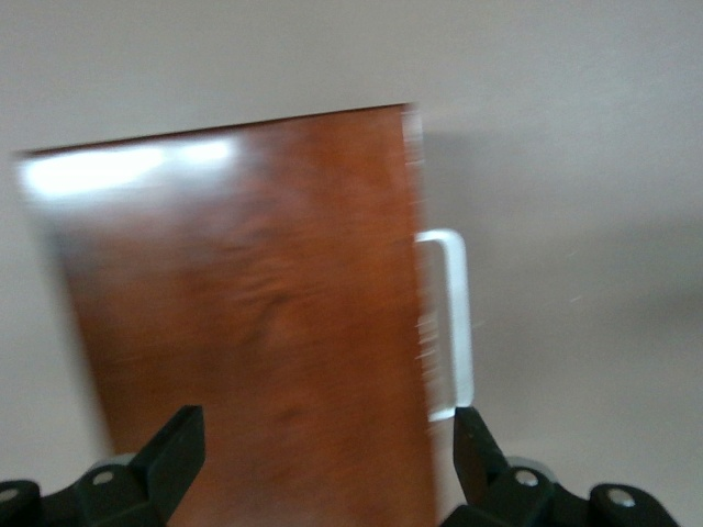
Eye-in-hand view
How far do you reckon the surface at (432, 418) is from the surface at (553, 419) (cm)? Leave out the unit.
31.3
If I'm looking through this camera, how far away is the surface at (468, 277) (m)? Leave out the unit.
0.505
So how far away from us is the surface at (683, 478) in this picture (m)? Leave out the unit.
0.557
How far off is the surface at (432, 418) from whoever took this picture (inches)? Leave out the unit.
12.4
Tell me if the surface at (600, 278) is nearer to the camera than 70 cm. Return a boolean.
True
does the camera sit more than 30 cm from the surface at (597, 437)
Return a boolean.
True
